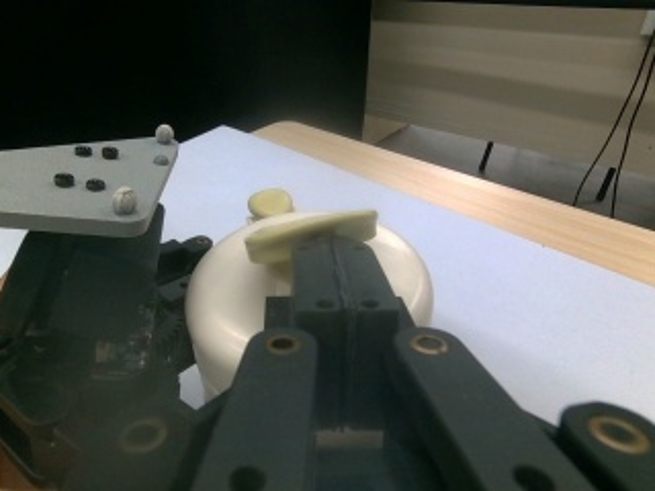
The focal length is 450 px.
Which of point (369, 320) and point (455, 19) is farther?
point (455, 19)

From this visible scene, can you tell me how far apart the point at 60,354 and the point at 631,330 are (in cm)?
28.6

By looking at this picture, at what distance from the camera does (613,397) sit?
231 millimetres

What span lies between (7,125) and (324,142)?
1.646ft

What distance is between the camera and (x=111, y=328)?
108mm

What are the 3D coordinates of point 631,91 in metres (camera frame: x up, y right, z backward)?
(0.385, 0.753, -1.174)

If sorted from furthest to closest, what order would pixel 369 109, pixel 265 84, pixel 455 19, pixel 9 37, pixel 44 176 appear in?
pixel 369 109 > pixel 455 19 > pixel 265 84 > pixel 9 37 > pixel 44 176

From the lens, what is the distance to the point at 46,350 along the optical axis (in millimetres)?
112

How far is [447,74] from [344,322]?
1544 mm

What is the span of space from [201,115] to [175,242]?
2.660 ft

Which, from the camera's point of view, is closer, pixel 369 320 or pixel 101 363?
pixel 369 320

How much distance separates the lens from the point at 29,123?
2.181 feet

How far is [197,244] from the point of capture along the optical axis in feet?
0.630

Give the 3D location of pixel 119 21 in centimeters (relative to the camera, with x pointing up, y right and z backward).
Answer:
(38.2, -35.4, -72.4)

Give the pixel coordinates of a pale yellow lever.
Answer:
[312, 234]

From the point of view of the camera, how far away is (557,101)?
1.301m

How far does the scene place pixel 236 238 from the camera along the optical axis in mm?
150

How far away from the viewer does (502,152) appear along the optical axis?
6.137 ft
